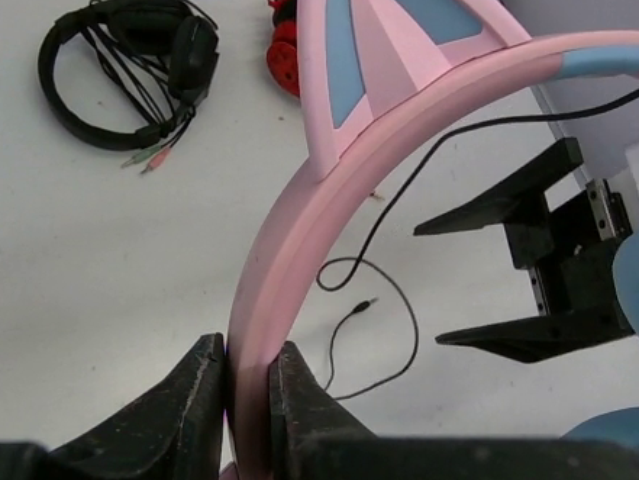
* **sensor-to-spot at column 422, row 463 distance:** 3 cm.
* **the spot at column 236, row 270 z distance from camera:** 60 cm.
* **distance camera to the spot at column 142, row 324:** 54 cm.
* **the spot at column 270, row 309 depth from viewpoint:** 12 cm.
